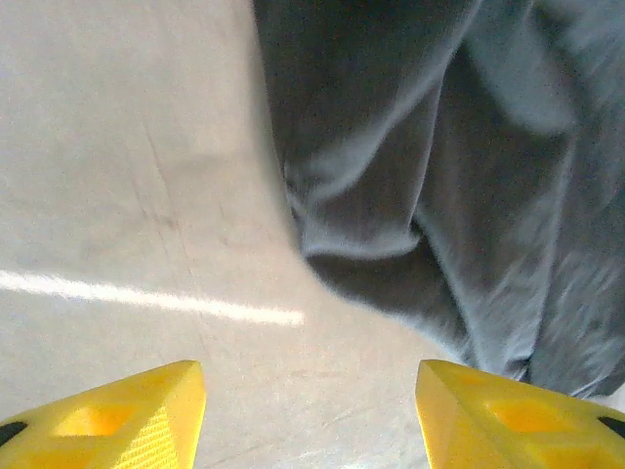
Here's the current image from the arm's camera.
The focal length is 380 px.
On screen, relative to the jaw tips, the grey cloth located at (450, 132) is higher.
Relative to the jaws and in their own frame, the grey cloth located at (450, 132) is 6.2 cm to the right, 4.0 cm up and 10.2 cm forward.
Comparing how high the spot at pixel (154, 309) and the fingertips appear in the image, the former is higher.
